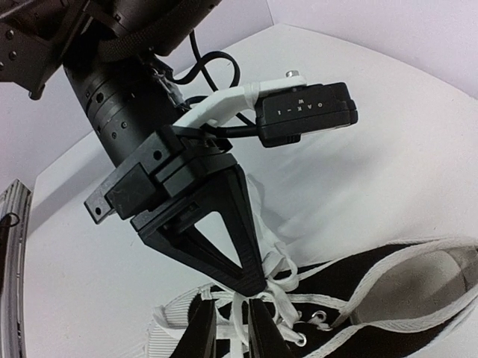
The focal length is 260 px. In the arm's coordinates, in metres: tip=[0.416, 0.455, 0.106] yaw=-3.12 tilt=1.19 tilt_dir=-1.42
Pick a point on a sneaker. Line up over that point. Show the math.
Sneaker: pixel (358, 299)
Spot straight below the gripper: (276, 333)
Error right in the picture ~ 0.057 m
Error up in the picture ~ 0.005 m
Picture right, in the arm's axes = (cos(yaw), sin(yaw)) = (cos(-3.12), sin(-3.12)) = (-1.000, -0.022)
Picture up, in the arm's axes = (-sin(yaw), cos(yaw)) = (0.022, -1.000)
Move = error right * picture right + error up * picture up = 0.057 * (-1.000, -0.022) + 0.005 * (0.022, -1.000) = (-0.057, -0.006) m
New position = tip + move = (0.416, 0.455) + (-0.057, -0.006) = (0.359, 0.449) m
Length of the move = sqrt((-0.057)**2 + (-0.006)**2) = 0.057 m
Lined up before moving (within 0.02 m)? 0.057 >= 0.02, so no
